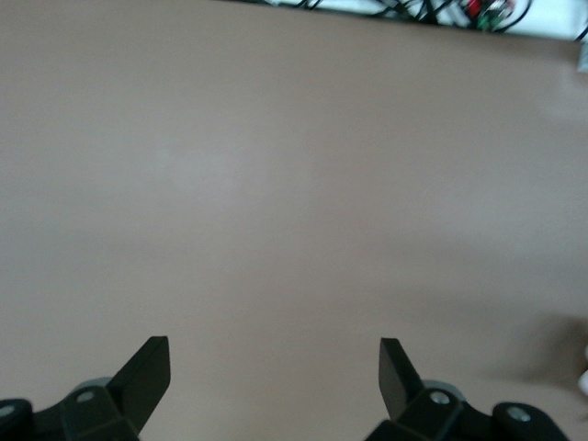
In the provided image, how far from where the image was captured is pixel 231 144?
59.1 cm

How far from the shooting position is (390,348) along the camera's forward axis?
0.14 m

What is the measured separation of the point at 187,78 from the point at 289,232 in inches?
12.15

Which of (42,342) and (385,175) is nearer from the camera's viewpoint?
(385,175)

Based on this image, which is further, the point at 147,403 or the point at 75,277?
the point at 75,277

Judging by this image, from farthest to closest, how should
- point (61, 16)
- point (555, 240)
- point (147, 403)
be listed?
point (61, 16)
point (555, 240)
point (147, 403)

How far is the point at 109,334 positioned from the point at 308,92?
54.4cm

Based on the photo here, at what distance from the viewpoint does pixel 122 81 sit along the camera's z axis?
1.972 ft

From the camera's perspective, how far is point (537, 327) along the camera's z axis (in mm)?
565

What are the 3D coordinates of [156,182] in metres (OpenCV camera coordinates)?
(-0.239, -0.072, 0.606)

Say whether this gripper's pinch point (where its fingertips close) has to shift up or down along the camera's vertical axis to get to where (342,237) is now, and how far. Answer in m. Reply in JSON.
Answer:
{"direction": "up", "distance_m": 0.041}

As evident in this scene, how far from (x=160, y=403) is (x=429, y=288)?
20.08 inches

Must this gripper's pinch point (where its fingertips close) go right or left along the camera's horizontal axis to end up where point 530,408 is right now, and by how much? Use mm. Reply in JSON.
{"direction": "right", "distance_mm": 74}

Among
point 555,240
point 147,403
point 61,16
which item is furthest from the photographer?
point 61,16

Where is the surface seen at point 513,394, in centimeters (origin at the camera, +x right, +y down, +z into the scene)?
(35.2, 27.7, 57.4)

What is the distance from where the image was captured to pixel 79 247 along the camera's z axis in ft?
2.05

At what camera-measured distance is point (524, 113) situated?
549mm

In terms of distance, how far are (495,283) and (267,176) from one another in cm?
40.6

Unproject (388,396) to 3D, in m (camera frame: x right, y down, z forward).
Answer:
(0.035, 0.066, 0.136)

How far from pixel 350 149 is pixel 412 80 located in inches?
5.71

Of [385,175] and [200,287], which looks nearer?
[385,175]

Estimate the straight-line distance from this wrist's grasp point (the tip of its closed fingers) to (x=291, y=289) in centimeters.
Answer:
43.5

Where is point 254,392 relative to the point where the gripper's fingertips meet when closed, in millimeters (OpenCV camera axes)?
(-64, 229, 449)

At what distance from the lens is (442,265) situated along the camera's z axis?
573 mm

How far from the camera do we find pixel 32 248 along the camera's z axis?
633mm

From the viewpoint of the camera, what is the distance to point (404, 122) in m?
0.56

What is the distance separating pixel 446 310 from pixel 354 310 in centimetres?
14.8
